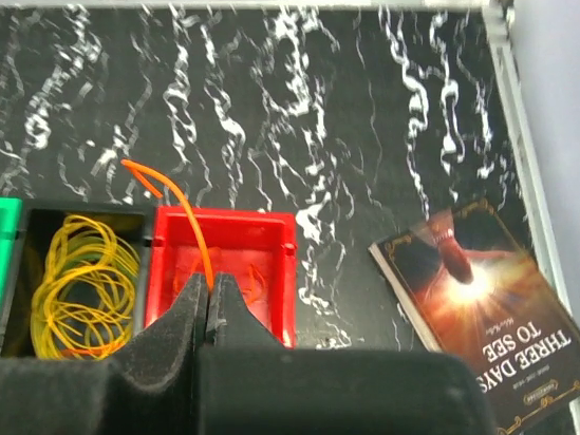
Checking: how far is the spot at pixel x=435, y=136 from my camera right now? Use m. 0.542m
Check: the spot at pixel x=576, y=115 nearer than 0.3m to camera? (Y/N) N
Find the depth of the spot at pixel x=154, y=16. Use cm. 55.6cm
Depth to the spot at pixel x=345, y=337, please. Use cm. 45.1cm
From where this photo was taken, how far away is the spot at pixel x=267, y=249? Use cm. 46.2cm
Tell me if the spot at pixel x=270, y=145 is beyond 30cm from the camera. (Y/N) Y
